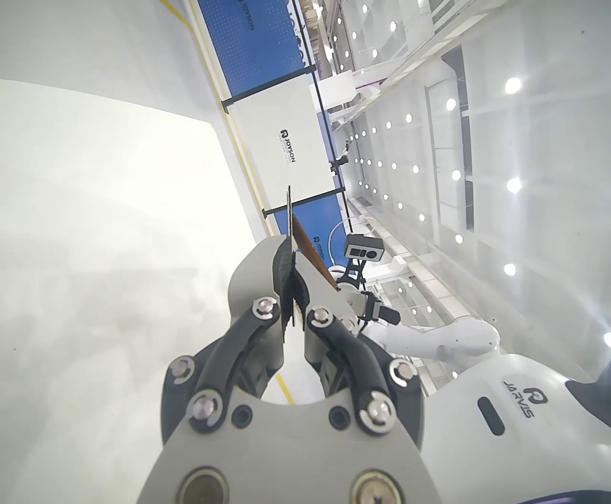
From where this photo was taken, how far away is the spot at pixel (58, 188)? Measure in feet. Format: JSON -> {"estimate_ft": 0.7}
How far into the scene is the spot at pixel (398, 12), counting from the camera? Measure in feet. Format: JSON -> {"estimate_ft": 13.8}
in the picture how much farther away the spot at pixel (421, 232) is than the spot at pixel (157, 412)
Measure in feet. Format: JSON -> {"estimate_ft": 21.2}
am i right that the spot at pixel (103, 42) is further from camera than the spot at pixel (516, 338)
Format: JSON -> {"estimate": false}
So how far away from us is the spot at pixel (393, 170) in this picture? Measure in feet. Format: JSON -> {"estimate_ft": 23.0}
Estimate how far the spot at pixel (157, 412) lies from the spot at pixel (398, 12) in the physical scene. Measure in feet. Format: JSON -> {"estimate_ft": 22.5}
